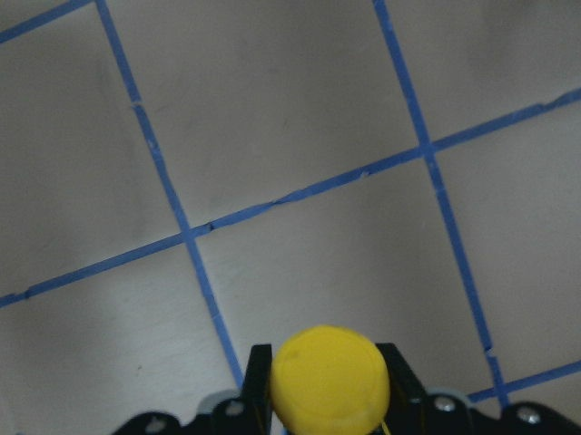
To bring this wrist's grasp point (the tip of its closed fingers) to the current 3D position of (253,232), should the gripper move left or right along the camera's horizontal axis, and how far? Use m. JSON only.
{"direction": "left", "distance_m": 0.049}

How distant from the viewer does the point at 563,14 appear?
364 millimetres

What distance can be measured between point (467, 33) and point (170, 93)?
0.901 ft

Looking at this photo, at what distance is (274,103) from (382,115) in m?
0.100

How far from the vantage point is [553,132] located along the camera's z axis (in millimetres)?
376

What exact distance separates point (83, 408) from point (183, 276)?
18.1 cm

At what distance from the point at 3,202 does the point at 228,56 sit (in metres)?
0.268

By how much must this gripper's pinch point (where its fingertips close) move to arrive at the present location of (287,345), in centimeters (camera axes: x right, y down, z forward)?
(-1.3, -1.5, -1.9)

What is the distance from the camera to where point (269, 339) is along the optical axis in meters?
0.416

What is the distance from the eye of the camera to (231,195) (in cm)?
40.3

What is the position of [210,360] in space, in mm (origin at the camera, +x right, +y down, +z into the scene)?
(-82, 143, 423)

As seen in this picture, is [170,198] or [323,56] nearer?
[323,56]

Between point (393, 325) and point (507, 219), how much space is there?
0.144 metres

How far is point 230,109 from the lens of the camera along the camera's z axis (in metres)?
0.395

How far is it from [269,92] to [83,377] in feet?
1.130

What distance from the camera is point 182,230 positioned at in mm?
411

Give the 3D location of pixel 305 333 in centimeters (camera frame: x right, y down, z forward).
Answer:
(0.4, 4.0, 14.4)

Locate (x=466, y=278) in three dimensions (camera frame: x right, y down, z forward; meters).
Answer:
(0.163, 0.057, 0.396)

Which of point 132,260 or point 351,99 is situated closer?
point 351,99

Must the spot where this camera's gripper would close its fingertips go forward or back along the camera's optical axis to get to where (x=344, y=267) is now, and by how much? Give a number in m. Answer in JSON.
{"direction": "forward", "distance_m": 0.243}

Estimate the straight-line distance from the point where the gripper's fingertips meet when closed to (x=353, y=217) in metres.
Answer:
0.248

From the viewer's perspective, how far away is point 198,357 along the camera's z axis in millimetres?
424

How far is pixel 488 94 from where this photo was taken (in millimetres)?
376

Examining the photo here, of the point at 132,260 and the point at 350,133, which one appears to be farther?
the point at 132,260

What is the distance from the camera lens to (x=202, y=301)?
16.42 inches
